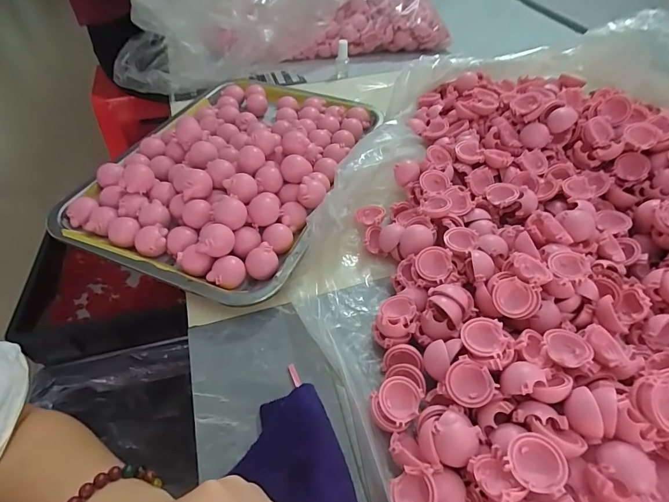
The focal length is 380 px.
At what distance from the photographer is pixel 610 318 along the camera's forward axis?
29.8 cm

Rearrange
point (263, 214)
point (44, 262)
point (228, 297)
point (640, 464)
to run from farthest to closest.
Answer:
1. point (44, 262)
2. point (263, 214)
3. point (228, 297)
4. point (640, 464)

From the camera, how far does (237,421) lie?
0.902 ft

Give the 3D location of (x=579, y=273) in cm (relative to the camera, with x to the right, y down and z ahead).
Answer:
(19.4, 1.8, 30.4)

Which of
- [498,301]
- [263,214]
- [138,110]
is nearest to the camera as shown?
[498,301]

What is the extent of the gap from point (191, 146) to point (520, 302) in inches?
14.00

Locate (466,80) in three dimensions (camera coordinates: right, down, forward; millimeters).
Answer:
(179, -230, 519)

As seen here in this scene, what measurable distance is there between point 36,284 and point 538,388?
120.8 cm

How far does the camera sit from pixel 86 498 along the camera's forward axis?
0.227m

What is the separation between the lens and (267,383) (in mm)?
293

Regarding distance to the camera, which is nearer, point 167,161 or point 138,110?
point 167,161

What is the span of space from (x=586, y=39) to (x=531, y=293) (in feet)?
1.248

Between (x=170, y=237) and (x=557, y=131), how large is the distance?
40.9 centimetres

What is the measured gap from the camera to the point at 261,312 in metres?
0.334

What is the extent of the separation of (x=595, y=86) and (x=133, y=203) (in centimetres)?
56.5

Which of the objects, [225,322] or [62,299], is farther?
[62,299]

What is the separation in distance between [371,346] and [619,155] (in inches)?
12.60

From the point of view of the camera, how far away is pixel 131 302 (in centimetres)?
107.2

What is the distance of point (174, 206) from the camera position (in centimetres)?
38.2

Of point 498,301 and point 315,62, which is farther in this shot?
point 315,62

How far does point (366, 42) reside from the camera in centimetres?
66.5

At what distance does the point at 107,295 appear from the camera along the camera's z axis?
42.21 inches

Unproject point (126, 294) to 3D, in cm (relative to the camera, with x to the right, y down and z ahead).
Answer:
(-59.1, 12.2, 108.9)
